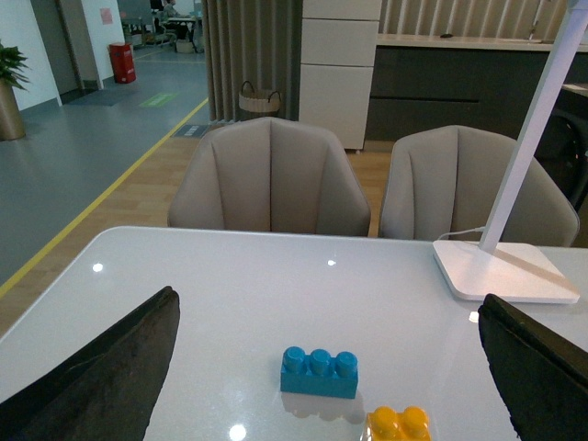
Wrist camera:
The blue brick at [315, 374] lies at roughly 443mm from the camera.
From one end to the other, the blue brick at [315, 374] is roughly 94mm.
